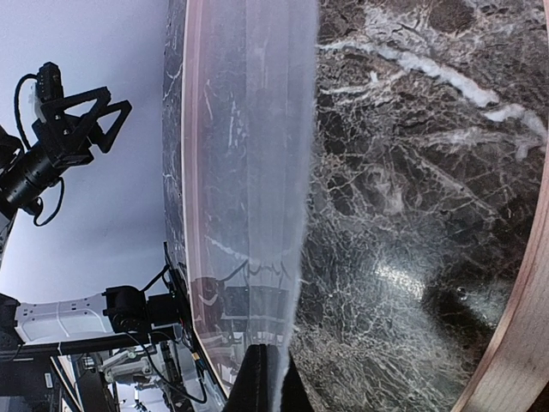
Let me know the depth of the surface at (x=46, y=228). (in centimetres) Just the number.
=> 56.3
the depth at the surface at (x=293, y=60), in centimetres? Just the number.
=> 14.5
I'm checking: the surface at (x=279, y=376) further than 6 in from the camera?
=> no
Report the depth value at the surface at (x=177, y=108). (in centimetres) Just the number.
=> 42.6
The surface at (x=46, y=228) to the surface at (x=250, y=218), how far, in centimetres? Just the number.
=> 62.4
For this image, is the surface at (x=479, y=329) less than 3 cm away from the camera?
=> no
